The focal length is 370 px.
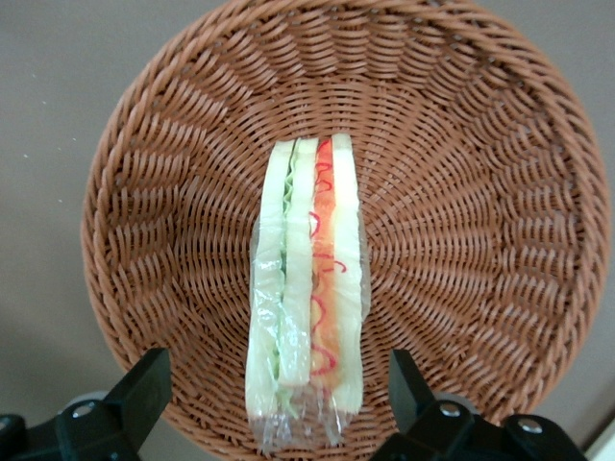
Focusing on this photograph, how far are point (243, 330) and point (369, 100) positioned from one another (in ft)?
0.58

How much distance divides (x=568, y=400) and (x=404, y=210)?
20.1 cm

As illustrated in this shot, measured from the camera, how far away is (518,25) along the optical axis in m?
0.24

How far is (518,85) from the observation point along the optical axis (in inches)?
7.61

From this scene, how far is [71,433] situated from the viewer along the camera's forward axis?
3.73 inches

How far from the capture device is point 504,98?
203 mm

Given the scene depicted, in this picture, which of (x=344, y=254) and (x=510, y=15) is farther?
(x=510, y=15)

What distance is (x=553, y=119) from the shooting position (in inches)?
7.53

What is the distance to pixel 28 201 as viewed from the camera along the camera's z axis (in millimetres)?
259

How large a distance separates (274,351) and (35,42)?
0.25 metres

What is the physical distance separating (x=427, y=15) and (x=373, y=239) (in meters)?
0.13

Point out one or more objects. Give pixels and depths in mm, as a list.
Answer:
- sandwich [307, 287]: 161 mm
- reddish-brown basket [479, 192]: 242 mm

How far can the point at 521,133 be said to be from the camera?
0.686ft

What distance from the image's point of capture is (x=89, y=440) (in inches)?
3.56

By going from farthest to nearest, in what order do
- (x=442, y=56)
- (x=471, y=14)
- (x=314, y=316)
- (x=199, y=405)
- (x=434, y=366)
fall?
(x=434, y=366)
(x=199, y=405)
(x=442, y=56)
(x=471, y=14)
(x=314, y=316)

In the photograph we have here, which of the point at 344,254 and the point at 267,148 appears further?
the point at 267,148

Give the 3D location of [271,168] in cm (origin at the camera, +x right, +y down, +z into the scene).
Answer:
(-2.1, -3.7, 20.4)

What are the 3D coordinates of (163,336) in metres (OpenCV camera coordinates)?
(-0.095, 0.065, 0.240)
